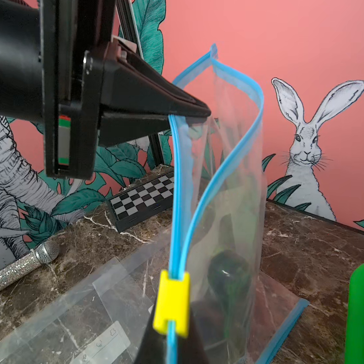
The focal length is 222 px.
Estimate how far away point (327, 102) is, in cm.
44.1
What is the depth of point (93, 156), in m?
0.125
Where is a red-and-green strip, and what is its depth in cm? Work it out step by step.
Location: (63, 139)
Edges: (63, 165), (64, 115)
Size in the image = sqrt((64 - 63)^2 + (165 - 115)^2) = 50 px
True size ≈ 2.7 cm
Distance = focal length * true size / size in the image = 222 * 2.7 / 50 = 12.0 cm
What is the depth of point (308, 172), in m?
0.523
